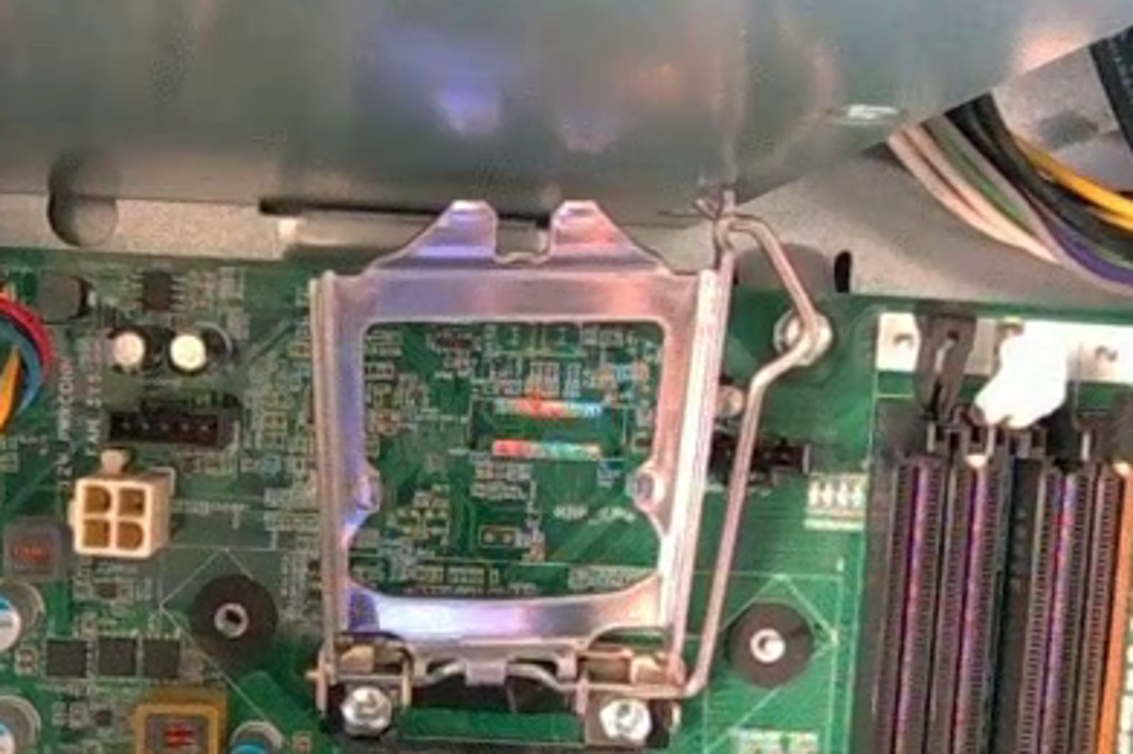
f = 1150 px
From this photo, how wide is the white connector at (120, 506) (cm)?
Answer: 1.2 centimeters
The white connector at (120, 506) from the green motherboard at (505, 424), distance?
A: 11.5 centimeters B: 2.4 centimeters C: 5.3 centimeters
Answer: C
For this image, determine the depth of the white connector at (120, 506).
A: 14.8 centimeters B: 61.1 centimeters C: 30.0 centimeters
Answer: A
